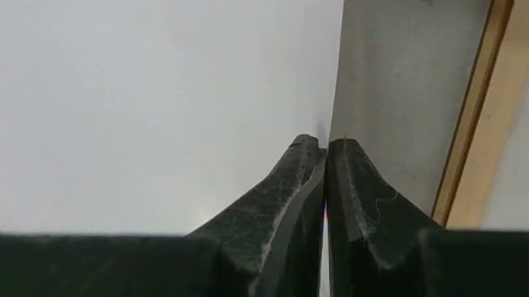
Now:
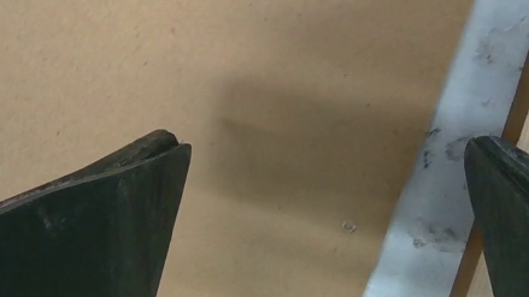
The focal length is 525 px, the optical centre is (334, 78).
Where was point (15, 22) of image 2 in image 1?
out of view
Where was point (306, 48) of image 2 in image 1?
out of view
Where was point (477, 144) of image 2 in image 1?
on the gripper
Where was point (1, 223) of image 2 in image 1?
on the gripper
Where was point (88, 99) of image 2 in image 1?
out of view
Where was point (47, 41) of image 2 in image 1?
out of view
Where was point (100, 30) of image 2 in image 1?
out of view
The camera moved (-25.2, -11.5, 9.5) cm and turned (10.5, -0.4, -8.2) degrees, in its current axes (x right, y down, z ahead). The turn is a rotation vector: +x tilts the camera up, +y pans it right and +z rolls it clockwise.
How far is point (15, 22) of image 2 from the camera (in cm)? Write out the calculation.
In image 1: out of view, so can't triangulate
Depth by eye ≈ 17.7 cm
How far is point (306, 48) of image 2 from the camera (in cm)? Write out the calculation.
In image 1: out of view, so can't triangulate
Depth by eye ≈ 16.4 cm
